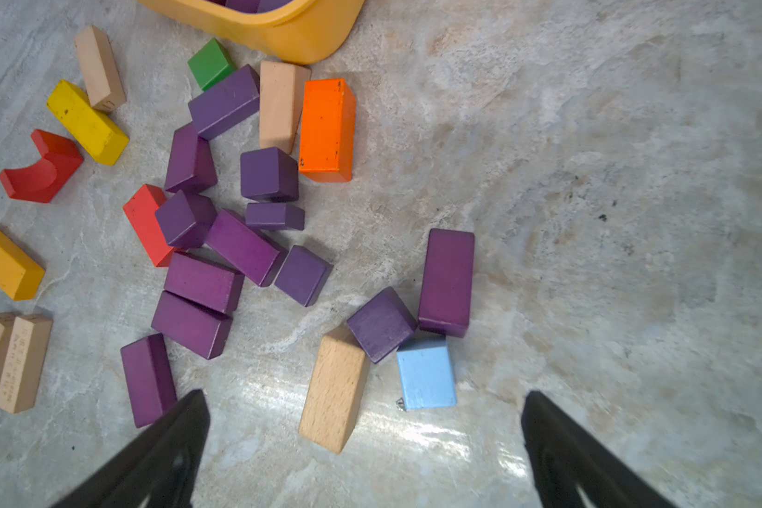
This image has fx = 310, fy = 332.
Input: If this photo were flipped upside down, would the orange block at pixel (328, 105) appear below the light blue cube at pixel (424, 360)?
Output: yes
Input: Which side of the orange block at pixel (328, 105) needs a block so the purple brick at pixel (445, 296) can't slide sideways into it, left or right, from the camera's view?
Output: right
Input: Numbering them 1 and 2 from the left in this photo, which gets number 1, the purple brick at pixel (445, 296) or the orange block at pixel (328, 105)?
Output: the orange block
